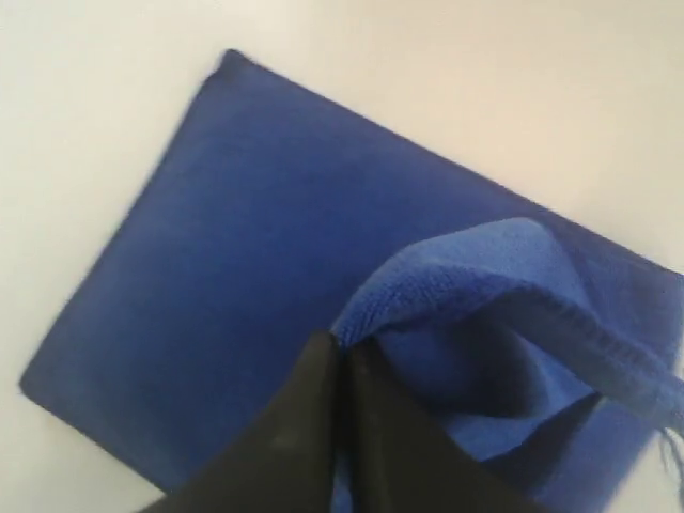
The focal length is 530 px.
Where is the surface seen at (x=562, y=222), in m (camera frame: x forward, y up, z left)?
(0.338, 0.007, -0.142)

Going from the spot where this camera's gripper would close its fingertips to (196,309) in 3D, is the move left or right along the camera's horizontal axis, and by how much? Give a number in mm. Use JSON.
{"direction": "left", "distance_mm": 98}

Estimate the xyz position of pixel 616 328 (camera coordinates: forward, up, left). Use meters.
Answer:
(0.320, -0.057, -0.165)

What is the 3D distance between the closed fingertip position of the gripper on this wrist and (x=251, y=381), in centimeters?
23.7

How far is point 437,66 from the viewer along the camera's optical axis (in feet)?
1.248

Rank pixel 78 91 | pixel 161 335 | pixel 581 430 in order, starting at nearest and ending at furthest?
pixel 581 430 → pixel 161 335 → pixel 78 91

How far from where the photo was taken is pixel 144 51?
16.40 inches

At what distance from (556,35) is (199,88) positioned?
0.861 feet

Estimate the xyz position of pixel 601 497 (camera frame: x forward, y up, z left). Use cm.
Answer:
(30.1, -15.0, -14.7)

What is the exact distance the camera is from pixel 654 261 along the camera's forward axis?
0.330 metres

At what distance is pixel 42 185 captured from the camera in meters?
0.399

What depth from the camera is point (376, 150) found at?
369 mm

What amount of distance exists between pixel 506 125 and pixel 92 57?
0.322m

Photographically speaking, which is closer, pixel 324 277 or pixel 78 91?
pixel 324 277

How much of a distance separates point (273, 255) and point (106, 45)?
225 millimetres

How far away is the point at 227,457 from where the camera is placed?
70 mm

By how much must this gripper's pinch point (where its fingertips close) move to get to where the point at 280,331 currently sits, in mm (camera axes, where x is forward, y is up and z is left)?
(226, -33, 39)

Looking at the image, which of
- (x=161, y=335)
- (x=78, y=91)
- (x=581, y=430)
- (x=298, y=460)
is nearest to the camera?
(x=298, y=460)

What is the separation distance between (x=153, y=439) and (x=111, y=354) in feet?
0.209

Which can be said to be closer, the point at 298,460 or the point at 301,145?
the point at 298,460

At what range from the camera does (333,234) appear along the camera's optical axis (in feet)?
1.172

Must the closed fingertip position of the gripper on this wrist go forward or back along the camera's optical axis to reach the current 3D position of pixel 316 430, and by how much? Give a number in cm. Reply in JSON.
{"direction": "back", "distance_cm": 4.2}

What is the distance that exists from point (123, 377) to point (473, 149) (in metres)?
0.283

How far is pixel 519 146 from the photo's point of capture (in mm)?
359

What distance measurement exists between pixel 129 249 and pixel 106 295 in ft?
0.116

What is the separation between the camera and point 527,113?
1.193 ft

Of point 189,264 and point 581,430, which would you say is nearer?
point 581,430
